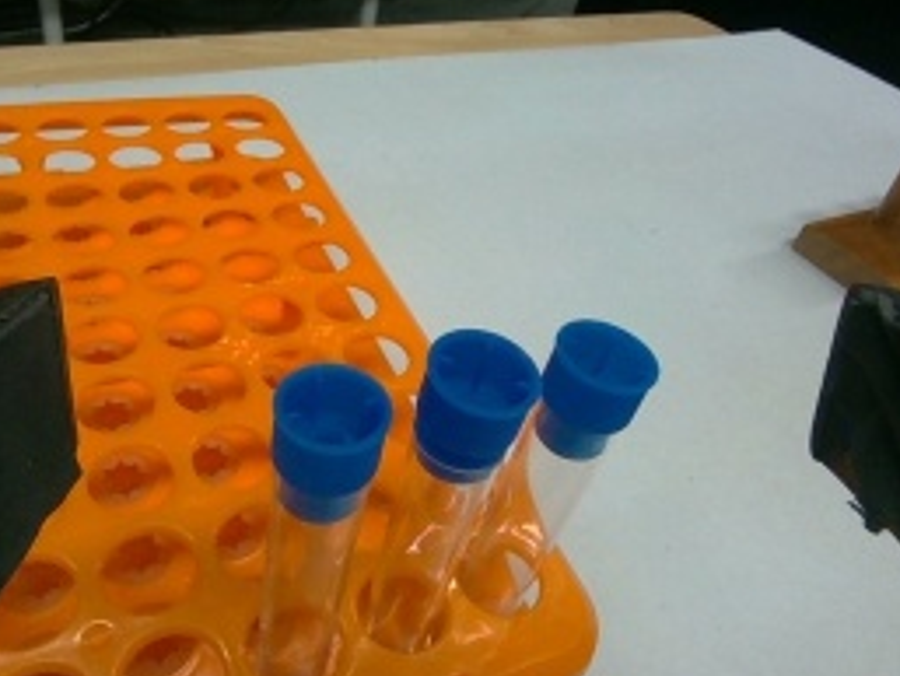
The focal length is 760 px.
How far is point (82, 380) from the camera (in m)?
0.185
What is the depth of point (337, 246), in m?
0.246
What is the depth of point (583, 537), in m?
0.228
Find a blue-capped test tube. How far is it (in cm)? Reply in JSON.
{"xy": [481, 383], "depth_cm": 11.0}
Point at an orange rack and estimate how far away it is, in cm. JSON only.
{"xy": [152, 201], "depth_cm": 25.6}
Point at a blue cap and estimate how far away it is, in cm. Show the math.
Position in the image: (330, 404)
Endpoints: (332, 366), (332, 520)
Size in the image = 520 - 366 = 154 px
Real size ≈ 2.2 cm
Distance = focal length · real size / size in the image = 760 · 2.2 / 154 = 10.9 cm
